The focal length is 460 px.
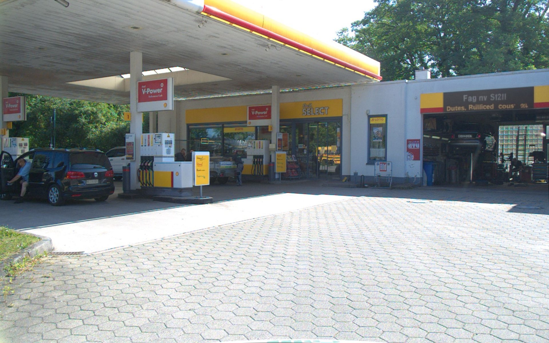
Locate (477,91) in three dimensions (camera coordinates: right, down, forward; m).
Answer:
(8.20, -3.03, 19.07)

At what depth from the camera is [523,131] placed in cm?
2608

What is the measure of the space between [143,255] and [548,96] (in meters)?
16.7

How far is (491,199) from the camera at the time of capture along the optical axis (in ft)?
48.6

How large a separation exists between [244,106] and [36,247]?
62.8 feet

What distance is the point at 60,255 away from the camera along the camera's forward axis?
7.30 meters

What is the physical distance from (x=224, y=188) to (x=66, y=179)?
7499mm

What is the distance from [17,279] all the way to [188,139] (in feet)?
74.8

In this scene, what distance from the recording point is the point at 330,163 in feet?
89.1

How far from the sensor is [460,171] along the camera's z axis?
26643 millimetres

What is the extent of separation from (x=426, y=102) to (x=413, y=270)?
15.3m

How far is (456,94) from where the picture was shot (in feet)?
64.1

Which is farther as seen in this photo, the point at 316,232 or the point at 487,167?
the point at 487,167

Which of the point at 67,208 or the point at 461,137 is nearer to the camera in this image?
the point at 67,208

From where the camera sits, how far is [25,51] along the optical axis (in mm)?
15836

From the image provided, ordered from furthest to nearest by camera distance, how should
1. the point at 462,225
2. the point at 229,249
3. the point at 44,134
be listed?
the point at 44,134
the point at 462,225
the point at 229,249

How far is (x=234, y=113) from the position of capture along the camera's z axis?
85.7 feet

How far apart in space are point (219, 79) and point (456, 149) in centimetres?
1187

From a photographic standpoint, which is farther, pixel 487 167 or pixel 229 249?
pixel 487 167

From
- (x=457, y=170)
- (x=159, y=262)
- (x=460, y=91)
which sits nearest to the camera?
(x=159, y=262)

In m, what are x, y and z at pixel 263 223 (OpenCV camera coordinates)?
(-0.36, 1.18, 10.42)

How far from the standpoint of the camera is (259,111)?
23.7 m

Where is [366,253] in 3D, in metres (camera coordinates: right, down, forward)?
(1.38, 1.29, 7.31)
